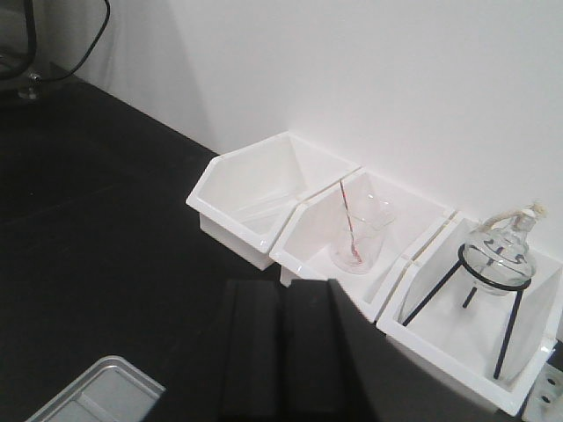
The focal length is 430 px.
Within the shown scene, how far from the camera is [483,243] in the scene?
1.648 ft

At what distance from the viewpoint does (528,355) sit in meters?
0.46

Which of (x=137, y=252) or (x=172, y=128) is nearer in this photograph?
(x=137, y=252)

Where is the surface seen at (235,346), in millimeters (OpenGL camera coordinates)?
(-9, -29, -85)

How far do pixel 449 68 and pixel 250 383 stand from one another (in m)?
0.59

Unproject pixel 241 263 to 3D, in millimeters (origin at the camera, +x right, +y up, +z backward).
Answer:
(-59, -94, -628)

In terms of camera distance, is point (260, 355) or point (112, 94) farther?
point (112, 94)

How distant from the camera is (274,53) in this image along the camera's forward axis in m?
0.73

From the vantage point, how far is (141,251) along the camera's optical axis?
618mm

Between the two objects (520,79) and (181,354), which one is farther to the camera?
(520,79)

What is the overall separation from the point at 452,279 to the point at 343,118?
0.957ft

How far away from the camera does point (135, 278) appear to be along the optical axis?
0.57 metres

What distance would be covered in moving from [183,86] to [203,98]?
2.37 inches

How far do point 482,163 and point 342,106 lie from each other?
223 millimetres

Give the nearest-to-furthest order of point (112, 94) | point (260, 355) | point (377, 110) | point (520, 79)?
point (260, 355)
point (520, 79)
point (377, 110)
point (112, 94)

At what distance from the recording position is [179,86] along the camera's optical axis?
0.90m

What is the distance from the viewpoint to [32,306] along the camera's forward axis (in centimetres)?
51.0

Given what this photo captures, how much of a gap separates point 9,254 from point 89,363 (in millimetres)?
214

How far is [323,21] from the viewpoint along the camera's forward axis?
2.176ft

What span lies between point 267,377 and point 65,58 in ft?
4.07

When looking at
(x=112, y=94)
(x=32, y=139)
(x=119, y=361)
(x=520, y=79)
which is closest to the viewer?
(x=119, y=361)

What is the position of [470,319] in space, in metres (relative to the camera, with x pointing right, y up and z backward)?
(0.259, -0.168, -0.610)

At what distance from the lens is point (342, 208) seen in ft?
2.06
